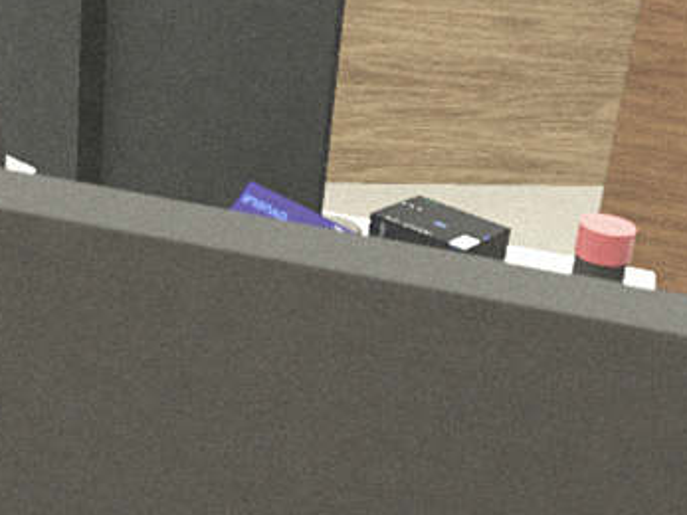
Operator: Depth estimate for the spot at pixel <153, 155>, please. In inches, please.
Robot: About 44.4 in.
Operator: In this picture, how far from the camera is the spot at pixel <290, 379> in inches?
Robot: Roughly 10.5 in.
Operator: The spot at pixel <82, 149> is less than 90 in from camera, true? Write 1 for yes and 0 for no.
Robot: 1
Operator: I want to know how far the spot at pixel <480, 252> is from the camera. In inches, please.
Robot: It's 42.1 in away.
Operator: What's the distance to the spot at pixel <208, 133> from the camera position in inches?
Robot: Roughly 42.4 in.
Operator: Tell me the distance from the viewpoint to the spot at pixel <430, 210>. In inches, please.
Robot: Looks like 43.9 in.
